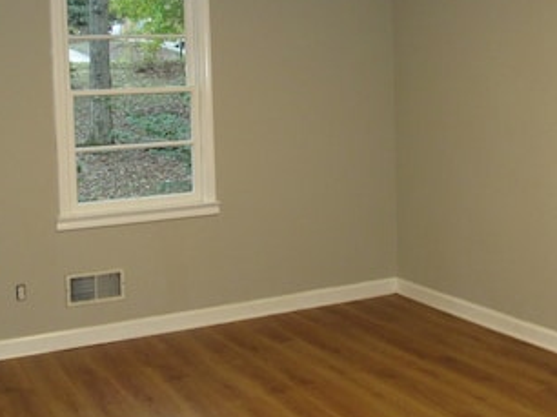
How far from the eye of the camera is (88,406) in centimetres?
383

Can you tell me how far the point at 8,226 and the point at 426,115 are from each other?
255cm

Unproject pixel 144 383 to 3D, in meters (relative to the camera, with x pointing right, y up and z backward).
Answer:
(-0.65, -0.84, -4.10)

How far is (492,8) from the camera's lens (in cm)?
447

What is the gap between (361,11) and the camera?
5195 millimetres

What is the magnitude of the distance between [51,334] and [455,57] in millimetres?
2767

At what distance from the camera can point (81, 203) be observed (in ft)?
15.2

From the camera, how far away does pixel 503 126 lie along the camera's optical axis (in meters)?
4.52

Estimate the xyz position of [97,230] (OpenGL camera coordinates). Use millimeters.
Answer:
(-1009, -118, -4600)

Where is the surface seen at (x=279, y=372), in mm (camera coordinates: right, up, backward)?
(1, -804, -4206)

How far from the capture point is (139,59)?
4.71 metres

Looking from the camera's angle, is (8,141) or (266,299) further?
(266,299)

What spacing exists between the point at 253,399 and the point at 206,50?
2.01 m

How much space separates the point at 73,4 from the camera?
4.45 metres

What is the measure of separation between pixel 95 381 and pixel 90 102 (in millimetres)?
1521

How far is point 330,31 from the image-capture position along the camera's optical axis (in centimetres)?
511

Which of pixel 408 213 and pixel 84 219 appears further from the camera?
pixel 408 213

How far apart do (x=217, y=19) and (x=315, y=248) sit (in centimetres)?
157

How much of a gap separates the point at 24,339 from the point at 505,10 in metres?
3.13

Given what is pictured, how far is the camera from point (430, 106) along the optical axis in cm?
506
